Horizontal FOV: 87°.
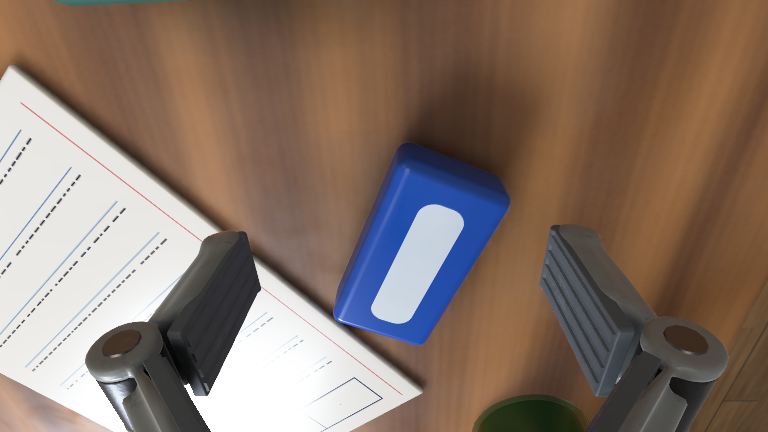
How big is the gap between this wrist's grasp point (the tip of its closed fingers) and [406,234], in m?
0.020

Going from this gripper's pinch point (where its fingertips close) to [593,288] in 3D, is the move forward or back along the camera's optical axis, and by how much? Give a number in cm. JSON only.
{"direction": "back", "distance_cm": 3.5}

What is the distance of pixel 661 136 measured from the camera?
15.7 centimetres

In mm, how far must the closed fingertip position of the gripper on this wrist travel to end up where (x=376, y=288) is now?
37

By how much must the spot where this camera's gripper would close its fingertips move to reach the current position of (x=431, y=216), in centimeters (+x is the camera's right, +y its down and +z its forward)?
(1.3, -1.3, 1.4)

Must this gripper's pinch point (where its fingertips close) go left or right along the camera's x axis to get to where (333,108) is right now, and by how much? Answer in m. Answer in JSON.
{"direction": "left", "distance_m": 0.024}

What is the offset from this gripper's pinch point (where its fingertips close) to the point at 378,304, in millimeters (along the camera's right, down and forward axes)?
(-7, 24, 37)

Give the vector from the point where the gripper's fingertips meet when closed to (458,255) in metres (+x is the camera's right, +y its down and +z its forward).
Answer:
(0.025, 0.002, 0.023)

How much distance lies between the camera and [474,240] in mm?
155

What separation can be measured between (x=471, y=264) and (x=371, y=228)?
0.043m

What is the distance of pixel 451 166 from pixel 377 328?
0.261 ft

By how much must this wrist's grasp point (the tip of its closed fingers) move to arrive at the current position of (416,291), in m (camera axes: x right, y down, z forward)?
(0.009, 0.018, 0.033)

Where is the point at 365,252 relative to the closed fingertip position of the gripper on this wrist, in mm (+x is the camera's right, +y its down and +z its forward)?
(-12, 1, 25)

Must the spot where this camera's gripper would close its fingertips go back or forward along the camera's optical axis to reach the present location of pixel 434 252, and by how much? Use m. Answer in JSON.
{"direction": "forward", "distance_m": 0.023}

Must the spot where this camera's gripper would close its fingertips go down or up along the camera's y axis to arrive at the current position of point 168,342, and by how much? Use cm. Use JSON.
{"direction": "down", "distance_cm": 1.8}

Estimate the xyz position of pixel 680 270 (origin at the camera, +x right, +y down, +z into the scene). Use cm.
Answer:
(13.8, 2.5, 18.8)

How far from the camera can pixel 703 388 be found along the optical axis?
0.081 m

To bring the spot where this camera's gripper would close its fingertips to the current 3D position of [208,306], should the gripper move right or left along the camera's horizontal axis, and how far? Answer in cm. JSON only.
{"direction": "left", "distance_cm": 5.0}

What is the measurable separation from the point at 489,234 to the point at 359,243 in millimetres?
53

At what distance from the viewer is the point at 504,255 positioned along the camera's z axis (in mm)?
187
